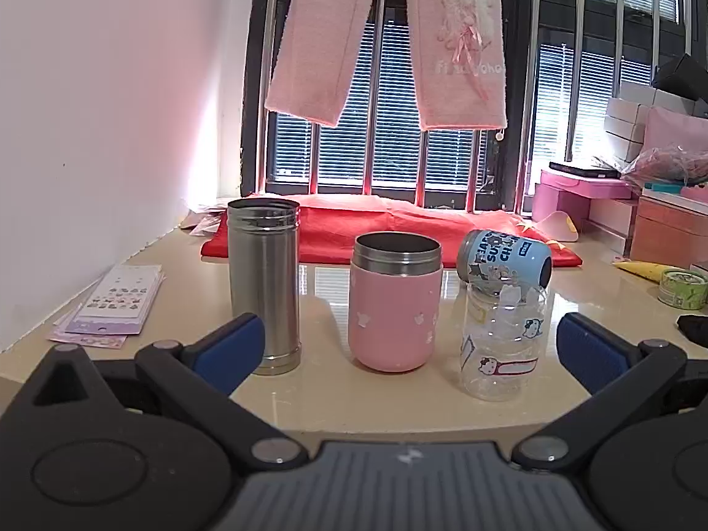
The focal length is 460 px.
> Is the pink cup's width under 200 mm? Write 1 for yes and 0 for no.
1
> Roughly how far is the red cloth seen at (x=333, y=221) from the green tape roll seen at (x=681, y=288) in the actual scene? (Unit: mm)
601
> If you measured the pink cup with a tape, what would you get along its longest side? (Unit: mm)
129
